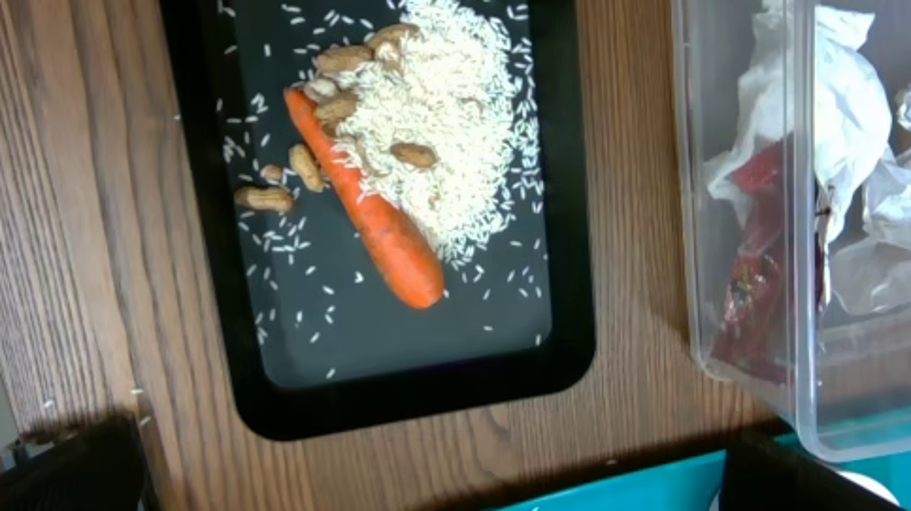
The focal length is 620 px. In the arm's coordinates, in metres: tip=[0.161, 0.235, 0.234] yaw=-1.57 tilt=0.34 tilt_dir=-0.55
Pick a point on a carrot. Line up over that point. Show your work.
Carrot: pixel (404, 259)
Spot straight below the gripper: (351, 230)
Error right in the picture ≈ 0.025 m
Error up in the picture ≈ -0.012 m
Picture right, in the arm's axes = (cos(yaw), sin(yaw)) = (cos(-1.57), sin(-1.57)) = (0.001, -1.000)
Picture up, in the arm's axes = (-sin(yaw), cos(yaw)) = (1.000, 0.001)
Move = error right × picture right + error up × picture up = 0.025 × (0.001, -1.000) + (-0.012) × (1.000, 0.001) = (-0.012, -0.025) m
New position = tip + move = (0.161, 0.235) + (-0.012, -0.025) = (0.149, 0.210) m
Distance to move = √((-0.012)² + (-0.025)²) = 0.028 m
Lined up before the move (within 0.02 m)? 0.028 ≥ 0.02, so no
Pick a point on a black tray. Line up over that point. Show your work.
Black tray: pixel (466, 353)
Spot straight below the gripper: (351, 230)
Error right in the picture ≈ 0.064 m
Error up in the picture ≈ -0.073 m
Picture right, in the arm's axes = (cos(yaw), sin(yaw)) = (cos(-1.57), sin(-1.57)) = (0.001, -1.000)
Picture up, in the arm's axes = (-sin(yaw), cos(yaw)) = (1.000, 0.001)
Move = error right × picture right + error up × picture up = 0.064 × (0.001, -1.000) + (-0.073) × (1.000, 0.001) = (-0.073, -0.064) m
New position = tip + move = (0.161, 0.235) + (-0.073, -0.064) = (0.088, 0.171) m
Distance to move = √((-0.073)² + (-0.064)²) = 0.097 m
Lined up before the move (within 0.02 m)? 0.097 ≥ 0.02, so no
